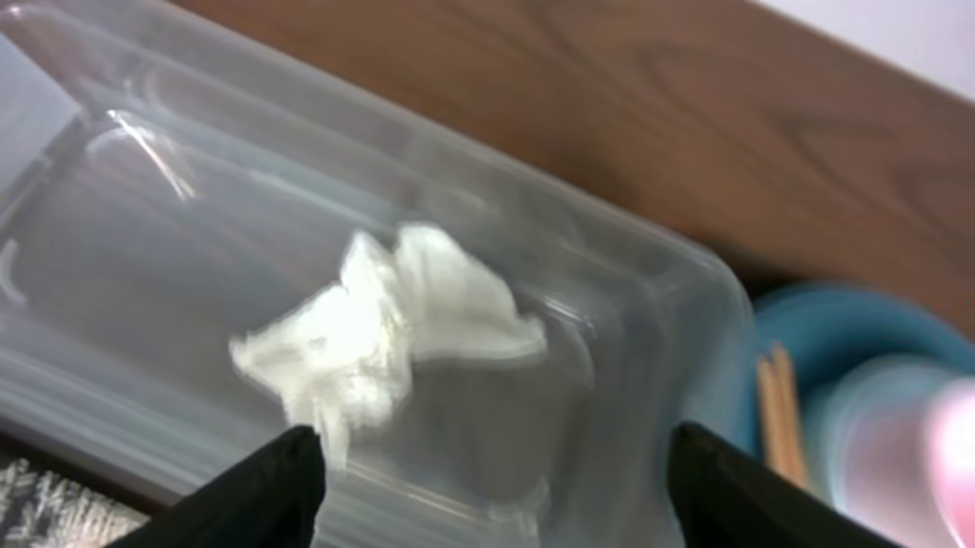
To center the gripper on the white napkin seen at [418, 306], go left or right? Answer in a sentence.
The answer is left.

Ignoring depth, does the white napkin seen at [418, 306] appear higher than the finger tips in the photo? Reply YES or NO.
YES.

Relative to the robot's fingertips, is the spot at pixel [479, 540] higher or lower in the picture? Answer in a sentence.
The spot at pixel [479, 540] is lower in the picture.

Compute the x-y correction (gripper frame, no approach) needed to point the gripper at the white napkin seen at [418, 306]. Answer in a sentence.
It's 3.3 centimeters left and 4.1 centimeters down.

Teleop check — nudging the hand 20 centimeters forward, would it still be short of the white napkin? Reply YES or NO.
NO

